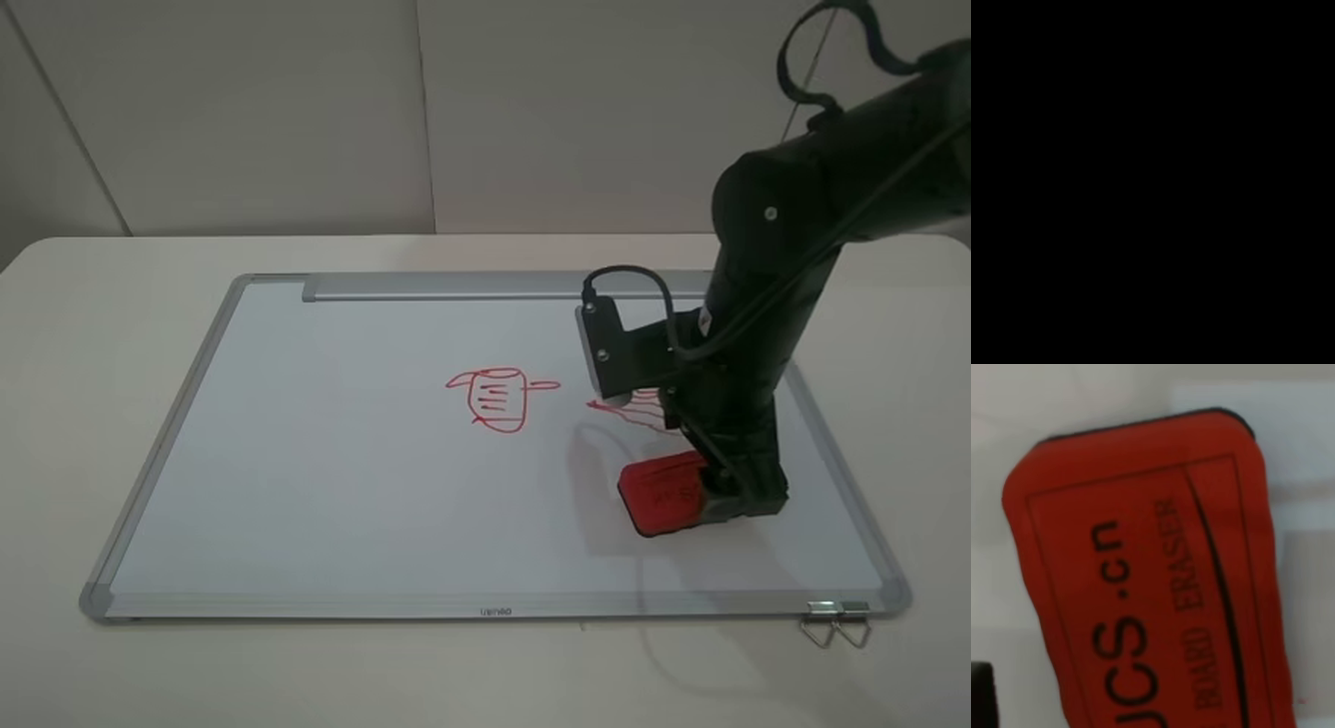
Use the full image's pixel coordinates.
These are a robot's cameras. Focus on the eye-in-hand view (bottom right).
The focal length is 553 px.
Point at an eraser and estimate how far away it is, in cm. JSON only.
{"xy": [1145, 598], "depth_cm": 12.2}
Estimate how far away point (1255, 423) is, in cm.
13.2
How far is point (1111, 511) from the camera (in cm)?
11.5
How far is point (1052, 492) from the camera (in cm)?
11.4
